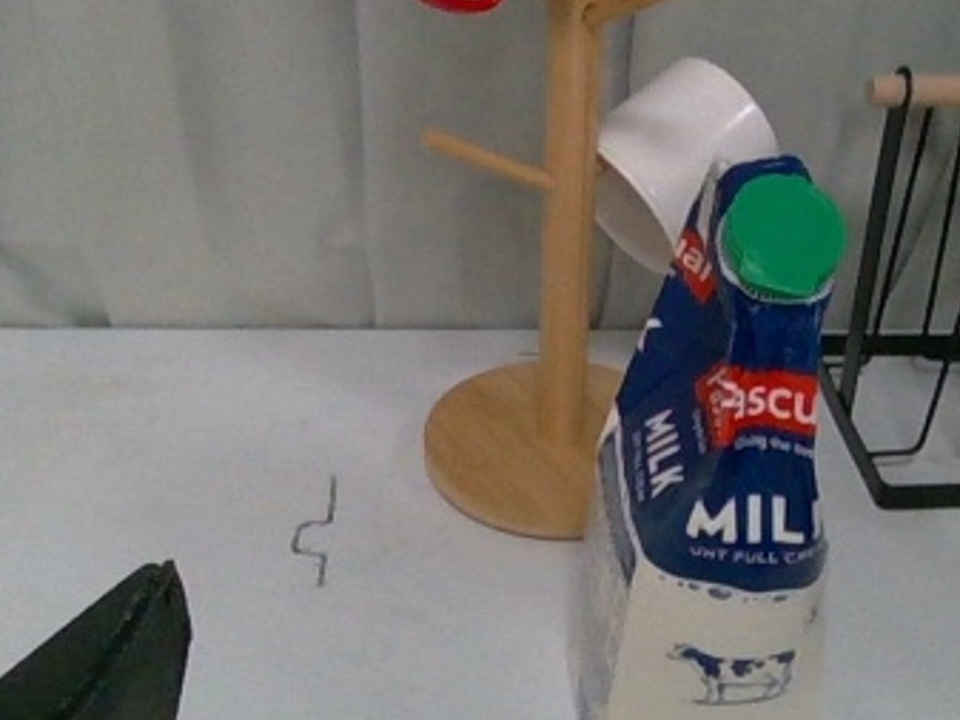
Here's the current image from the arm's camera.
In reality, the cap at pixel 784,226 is 30 millimetres wide.
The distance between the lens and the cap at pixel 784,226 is 281 millimetres.
